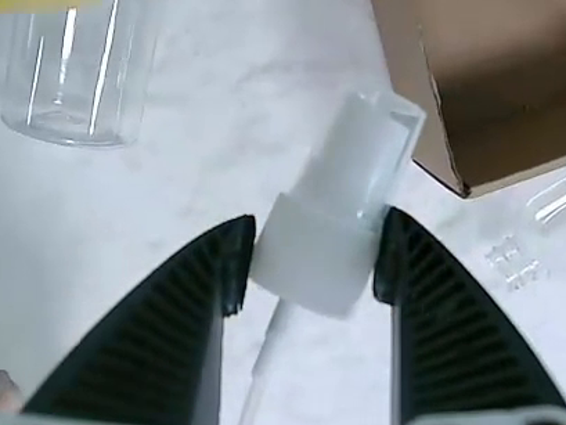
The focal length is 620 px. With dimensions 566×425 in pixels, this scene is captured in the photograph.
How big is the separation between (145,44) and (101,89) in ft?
0.074

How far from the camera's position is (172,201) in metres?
0.246

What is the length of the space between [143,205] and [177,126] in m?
0.033

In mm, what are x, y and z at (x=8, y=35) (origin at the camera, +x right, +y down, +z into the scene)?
(-95, -62, 223)

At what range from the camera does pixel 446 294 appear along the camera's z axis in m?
0.109

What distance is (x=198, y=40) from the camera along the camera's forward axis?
229 mm

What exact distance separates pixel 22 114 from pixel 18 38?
1.05 inches

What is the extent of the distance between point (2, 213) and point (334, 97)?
0.131 metres

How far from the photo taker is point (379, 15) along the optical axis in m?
0.231

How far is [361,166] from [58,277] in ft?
0.524

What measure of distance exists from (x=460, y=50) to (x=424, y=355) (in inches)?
7.25

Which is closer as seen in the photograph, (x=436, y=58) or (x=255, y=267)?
(x=255, y=267)

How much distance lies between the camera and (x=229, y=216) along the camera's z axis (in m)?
0.251

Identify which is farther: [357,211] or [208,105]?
[208,105]

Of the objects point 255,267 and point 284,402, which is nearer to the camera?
point 255,267

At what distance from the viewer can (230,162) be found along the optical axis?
245 mm

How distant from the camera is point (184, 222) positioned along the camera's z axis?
0.817 ft

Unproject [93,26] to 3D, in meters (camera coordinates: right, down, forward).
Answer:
(-0.067, -0.066, 0.224)

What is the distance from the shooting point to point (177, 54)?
0.229 meters

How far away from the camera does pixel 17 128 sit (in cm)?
23.2

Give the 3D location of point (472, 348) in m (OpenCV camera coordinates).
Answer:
(0.029, 0.021, 0.097)
